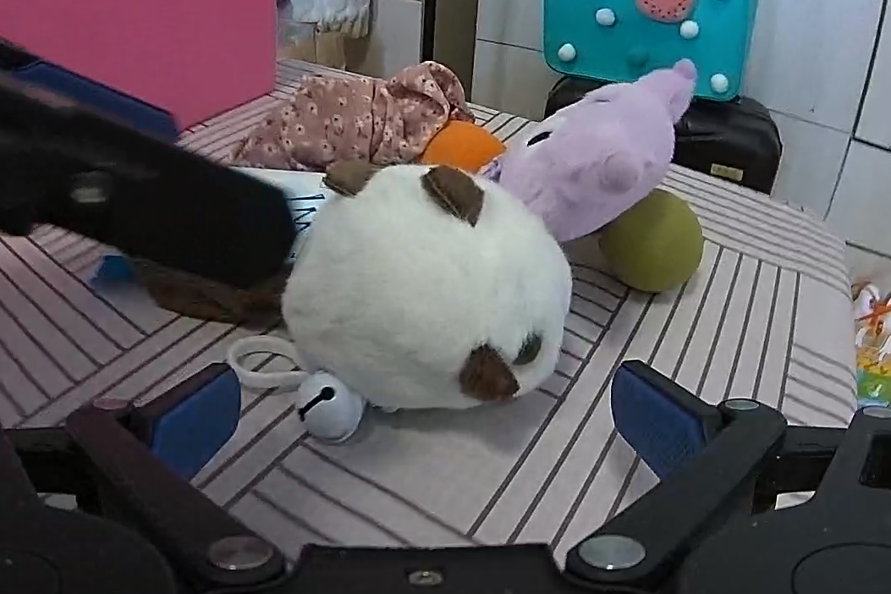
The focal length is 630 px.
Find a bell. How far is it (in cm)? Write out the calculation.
Location: (331, 404)
Endpoints: (297, 388), (355, 431)
Apparent size = √((355 − 297)² + (431 − 388)²) = 72 px
Actual size ≈ 2.0 cm
Depth = focal length × actual size / apparent size = 630 × 2.0 / 72 = 17.5 cm
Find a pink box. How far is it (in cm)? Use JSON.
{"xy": [136, 15], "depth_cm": 29.3}
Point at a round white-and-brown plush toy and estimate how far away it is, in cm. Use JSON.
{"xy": [432, 286], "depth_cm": 15.0}
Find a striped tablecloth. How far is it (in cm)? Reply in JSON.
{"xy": [686, 345], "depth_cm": 21.8}
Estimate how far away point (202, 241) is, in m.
0.105
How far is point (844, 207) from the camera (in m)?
0.932
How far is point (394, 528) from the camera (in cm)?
15.0
